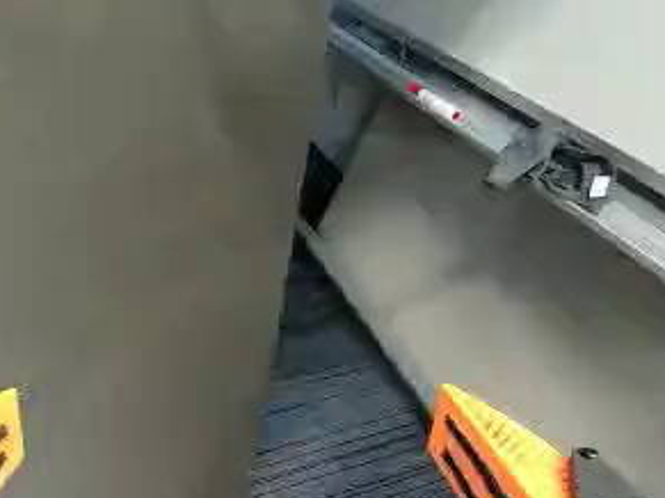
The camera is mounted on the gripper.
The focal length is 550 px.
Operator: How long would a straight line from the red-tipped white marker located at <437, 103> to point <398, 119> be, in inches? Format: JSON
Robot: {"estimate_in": 19.0}
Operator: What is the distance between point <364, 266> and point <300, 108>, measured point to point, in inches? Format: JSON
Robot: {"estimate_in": 43.0}
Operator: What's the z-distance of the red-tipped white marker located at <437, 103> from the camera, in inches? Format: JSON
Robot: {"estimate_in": 37.6}
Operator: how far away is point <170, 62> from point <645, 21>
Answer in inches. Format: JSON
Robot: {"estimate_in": 25.3}
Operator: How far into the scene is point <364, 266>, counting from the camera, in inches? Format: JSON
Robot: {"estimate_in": 60.1}
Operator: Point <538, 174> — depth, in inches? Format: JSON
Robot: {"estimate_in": 31.4}
